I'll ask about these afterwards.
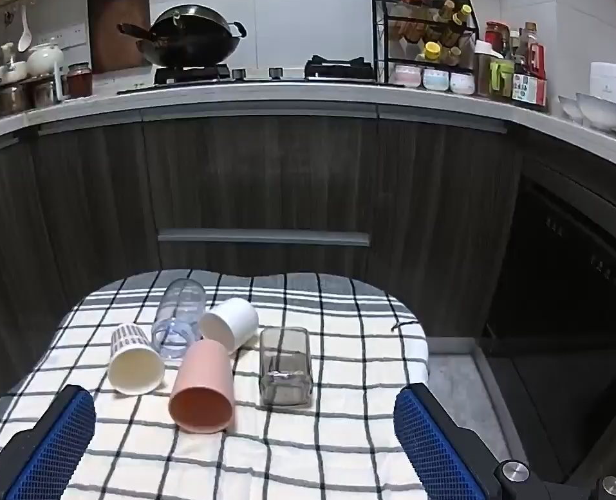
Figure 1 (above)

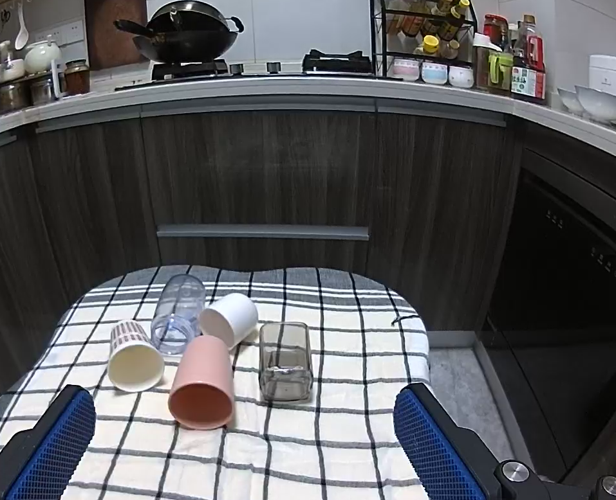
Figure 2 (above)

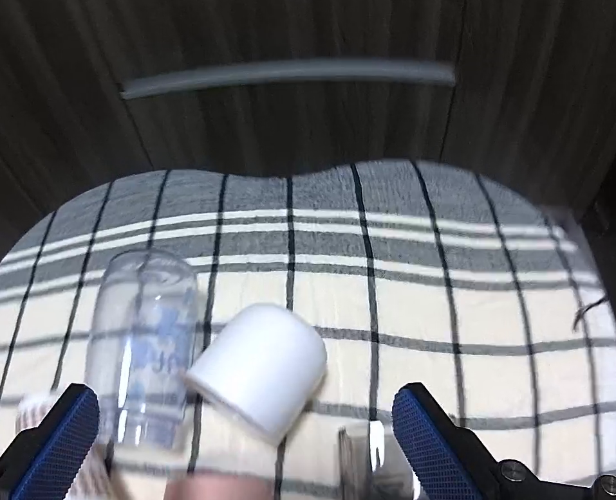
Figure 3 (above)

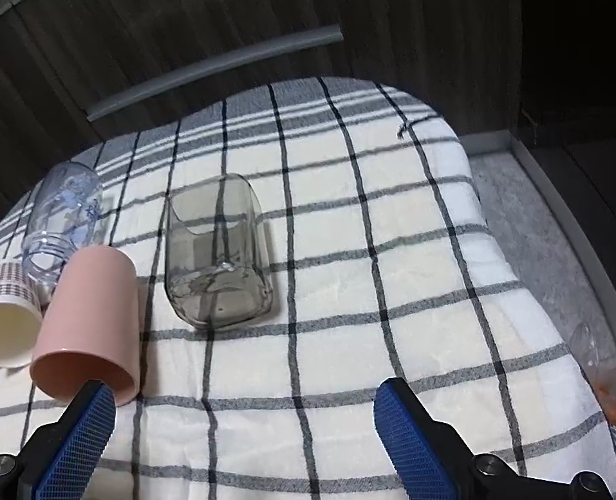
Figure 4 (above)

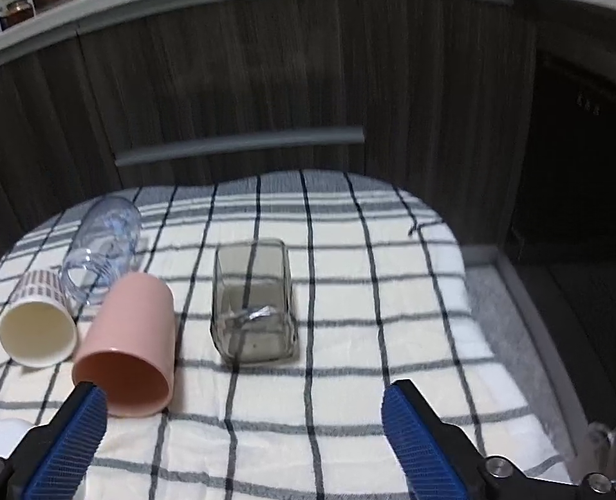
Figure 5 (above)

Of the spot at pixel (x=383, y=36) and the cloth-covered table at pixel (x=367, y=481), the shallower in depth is the cloth-covered table at pixel (x=367, y=481).
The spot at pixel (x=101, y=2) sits 0.62m from the camera.
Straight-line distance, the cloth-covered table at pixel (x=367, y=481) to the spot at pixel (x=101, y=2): 0.90m.
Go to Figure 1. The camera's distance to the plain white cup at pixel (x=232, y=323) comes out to 0.52m.
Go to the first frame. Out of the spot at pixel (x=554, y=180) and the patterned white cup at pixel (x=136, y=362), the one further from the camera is the spot at pixel (x=554, y=180).
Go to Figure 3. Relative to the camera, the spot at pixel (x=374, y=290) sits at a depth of 0.30m.
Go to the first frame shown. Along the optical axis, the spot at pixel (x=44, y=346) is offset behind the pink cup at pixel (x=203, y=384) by 0.65m.
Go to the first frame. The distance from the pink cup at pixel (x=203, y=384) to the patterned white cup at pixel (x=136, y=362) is 0.12m.
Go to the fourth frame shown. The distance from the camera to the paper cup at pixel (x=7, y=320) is 0.25m.
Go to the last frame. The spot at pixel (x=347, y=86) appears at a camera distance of 0.80m.
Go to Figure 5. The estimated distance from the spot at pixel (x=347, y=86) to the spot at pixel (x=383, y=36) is 0.14m.
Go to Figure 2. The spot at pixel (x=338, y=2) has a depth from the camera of 1.28m.
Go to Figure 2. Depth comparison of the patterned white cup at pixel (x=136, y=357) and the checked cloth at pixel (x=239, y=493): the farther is the patterned white cup.
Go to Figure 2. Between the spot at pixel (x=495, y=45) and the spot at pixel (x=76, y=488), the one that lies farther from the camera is the spot at pixel (x=495, y=45).
